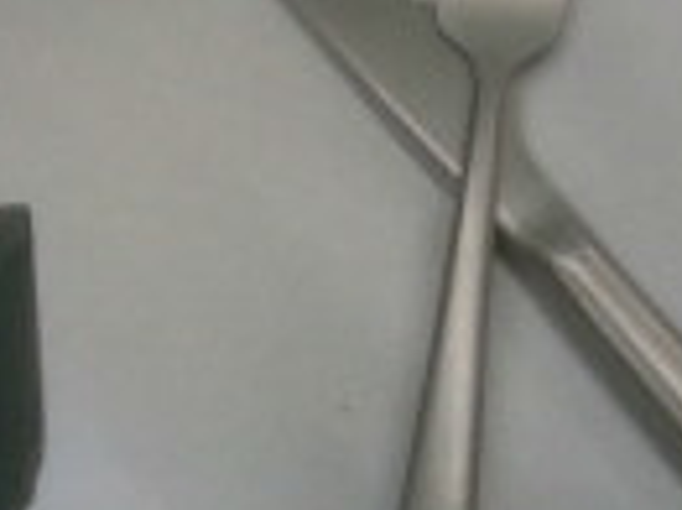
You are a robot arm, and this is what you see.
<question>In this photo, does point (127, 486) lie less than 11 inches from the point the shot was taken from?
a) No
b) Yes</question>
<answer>b</answer>
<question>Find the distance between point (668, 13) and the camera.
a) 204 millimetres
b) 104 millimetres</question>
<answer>a</answer>
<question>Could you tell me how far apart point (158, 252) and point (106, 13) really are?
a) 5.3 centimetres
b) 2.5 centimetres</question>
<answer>a</answer>
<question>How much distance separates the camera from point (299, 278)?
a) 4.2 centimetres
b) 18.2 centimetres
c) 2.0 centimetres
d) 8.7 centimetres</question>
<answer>b</answer>
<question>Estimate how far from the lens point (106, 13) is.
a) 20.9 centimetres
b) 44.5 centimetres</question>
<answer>a</answer>
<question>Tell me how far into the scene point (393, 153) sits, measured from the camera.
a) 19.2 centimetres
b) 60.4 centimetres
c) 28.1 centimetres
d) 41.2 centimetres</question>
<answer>a</answer>
